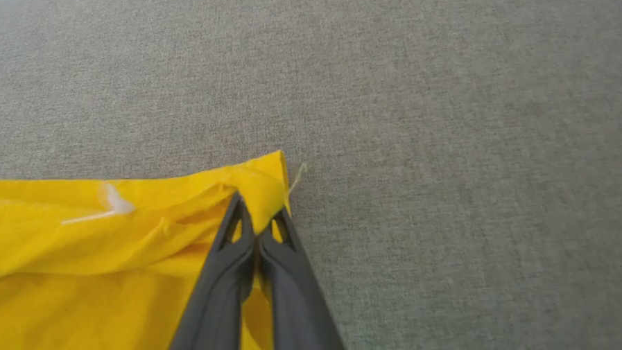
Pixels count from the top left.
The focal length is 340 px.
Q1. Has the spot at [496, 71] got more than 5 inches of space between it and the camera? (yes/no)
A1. yes

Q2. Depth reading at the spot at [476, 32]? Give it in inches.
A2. around 7.8 inches

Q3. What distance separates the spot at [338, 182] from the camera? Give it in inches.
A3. around 6.4 inches

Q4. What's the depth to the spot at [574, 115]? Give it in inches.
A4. around 6.8 inches

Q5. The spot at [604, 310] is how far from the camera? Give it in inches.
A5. around 5.6 inches

